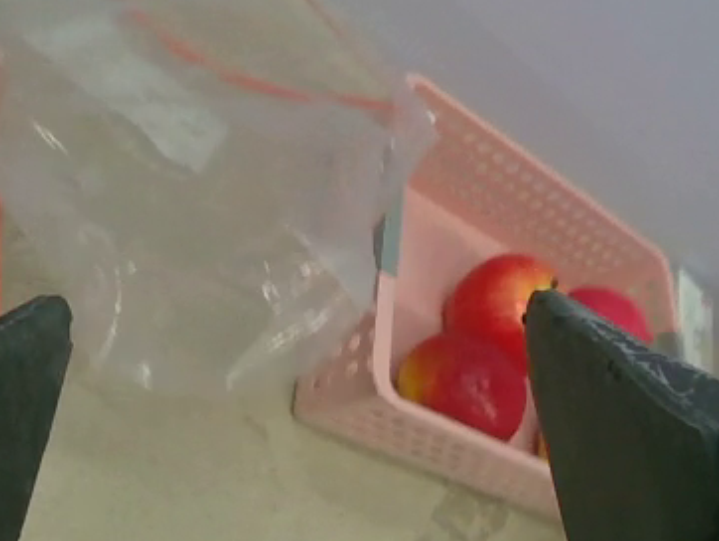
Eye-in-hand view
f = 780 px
How far apart are the jaw tips and the pink perforated basket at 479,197 in cm? Digits only.
42.5
Advance the TCP 7 centimetres along its approach direction: would it remain short of the fruit at 457,376?
Yes
How far apart sideways are the gripper tips and the fruit at 457,376, and in what direction in cm? Digits only. Positive means left.
-7.5
